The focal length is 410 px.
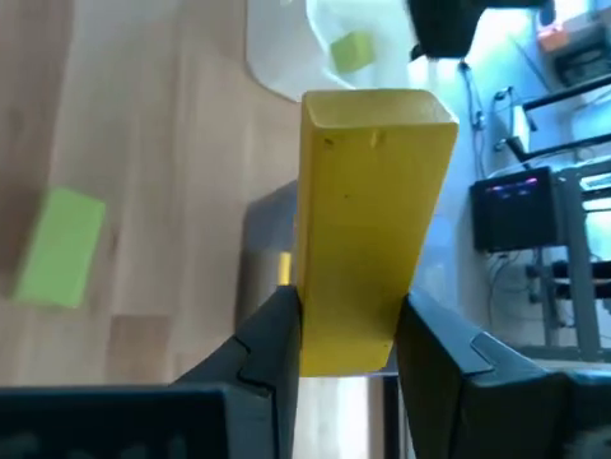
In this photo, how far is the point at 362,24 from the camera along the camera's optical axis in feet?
1.534

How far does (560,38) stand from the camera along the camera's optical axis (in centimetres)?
421.1

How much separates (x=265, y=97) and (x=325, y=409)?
0.281 metres

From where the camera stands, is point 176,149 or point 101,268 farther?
point 176,149

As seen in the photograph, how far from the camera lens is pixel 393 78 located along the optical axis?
50.6 centimetres

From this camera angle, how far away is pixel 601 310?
8.889ft

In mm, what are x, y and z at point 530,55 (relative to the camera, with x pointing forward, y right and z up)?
(4287, 2344, 1815)

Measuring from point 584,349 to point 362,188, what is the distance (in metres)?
3.093

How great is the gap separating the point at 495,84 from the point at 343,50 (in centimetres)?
363.2

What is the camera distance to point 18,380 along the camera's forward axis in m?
0.208

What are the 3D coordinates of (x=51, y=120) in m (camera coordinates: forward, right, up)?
(0.237, -0.148, 0.063)

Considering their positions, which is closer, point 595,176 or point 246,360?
point 246,360

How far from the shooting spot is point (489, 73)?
3.458 metres

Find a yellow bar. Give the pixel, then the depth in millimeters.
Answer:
(373,230), 82 millimeters

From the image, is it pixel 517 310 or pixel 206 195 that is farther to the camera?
pixel 517 310

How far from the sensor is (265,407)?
0.175 feet

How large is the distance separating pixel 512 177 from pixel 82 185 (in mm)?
2962

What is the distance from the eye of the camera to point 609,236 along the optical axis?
291.3 centimetres
